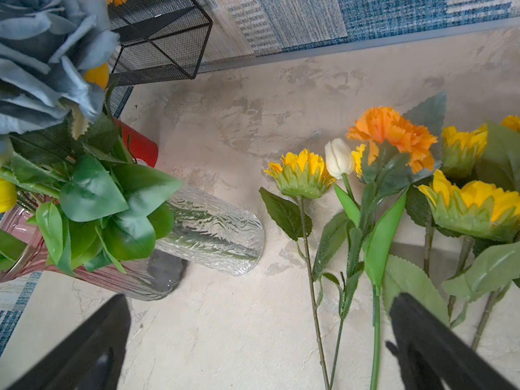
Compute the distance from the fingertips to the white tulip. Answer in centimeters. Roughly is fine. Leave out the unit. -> 25
